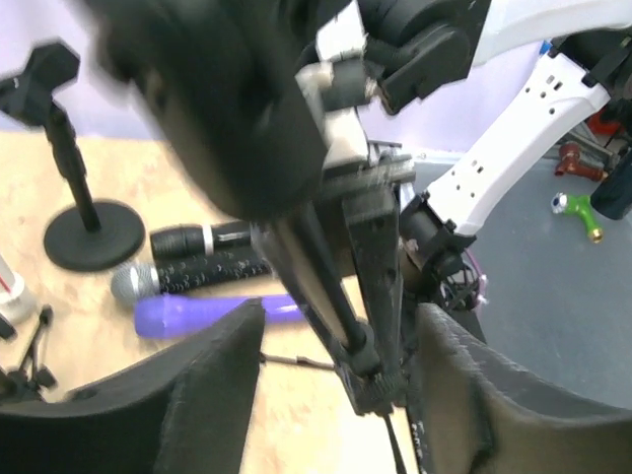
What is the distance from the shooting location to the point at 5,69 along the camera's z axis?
2.114ft

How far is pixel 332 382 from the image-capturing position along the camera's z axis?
1.629 feet

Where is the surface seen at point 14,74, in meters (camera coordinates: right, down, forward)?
(-0.256, -0.139, 0.402)

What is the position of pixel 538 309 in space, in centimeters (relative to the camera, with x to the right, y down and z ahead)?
(31.9, 10.4, 59.3)

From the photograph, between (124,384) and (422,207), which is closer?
(124,384)

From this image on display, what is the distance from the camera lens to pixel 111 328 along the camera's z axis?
50.5cm

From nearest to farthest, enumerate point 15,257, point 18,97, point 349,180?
point 349,180 → point 18,97 → point 15,257

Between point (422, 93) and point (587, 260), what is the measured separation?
59.4 cm

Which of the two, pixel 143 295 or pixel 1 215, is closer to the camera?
pixel 143 295

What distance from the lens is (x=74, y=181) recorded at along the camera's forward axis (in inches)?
19.40

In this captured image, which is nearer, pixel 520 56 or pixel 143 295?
pixel 143 295

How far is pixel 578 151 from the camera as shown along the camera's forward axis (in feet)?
2.69

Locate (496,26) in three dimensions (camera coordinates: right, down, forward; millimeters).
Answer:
(107, -125, 247)

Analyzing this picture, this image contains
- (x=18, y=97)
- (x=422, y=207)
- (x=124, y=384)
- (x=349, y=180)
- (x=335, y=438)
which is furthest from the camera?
(x=422, y=207)

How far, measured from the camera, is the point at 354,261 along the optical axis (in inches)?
7.69

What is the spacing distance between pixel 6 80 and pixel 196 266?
9.60 inches

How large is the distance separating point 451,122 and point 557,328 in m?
0.39

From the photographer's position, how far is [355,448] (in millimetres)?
454

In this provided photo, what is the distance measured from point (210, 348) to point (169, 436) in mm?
27

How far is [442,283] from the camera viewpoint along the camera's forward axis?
1.821 ft

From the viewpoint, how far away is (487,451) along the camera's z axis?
6.4cm

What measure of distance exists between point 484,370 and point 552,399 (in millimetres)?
18

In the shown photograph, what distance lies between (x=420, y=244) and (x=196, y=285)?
265mm
